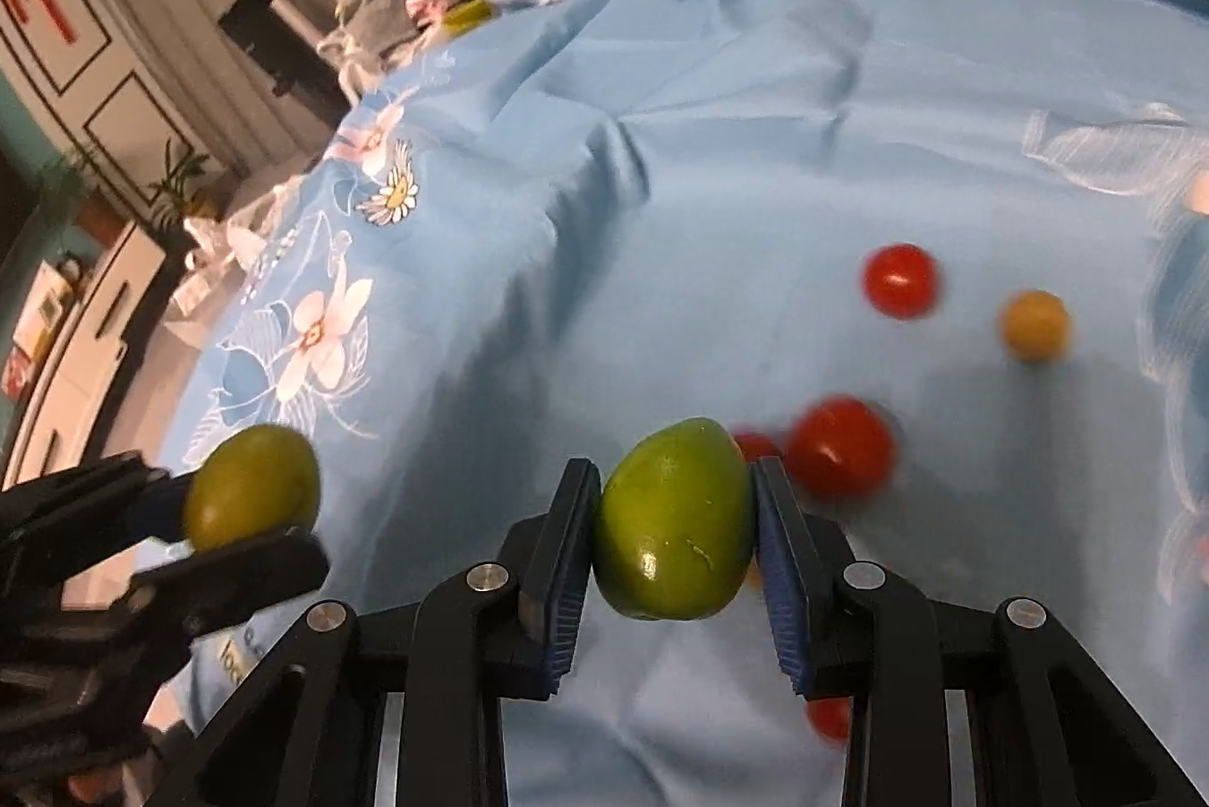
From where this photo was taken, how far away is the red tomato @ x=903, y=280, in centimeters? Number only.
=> 17.6
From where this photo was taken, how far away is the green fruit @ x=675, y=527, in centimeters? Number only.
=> 9.6
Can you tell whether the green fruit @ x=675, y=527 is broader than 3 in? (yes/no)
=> no
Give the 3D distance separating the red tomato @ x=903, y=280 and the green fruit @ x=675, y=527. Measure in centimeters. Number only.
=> 12.4
